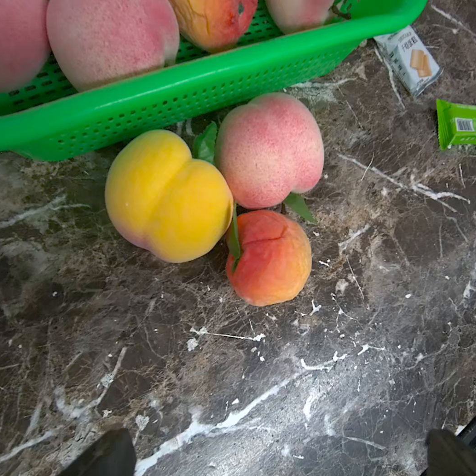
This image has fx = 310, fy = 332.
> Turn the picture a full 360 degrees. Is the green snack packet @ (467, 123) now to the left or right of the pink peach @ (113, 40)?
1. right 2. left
1.
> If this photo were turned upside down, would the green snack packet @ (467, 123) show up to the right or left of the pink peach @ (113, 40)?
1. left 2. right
1.
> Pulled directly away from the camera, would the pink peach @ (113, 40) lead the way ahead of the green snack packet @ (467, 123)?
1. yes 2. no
2.
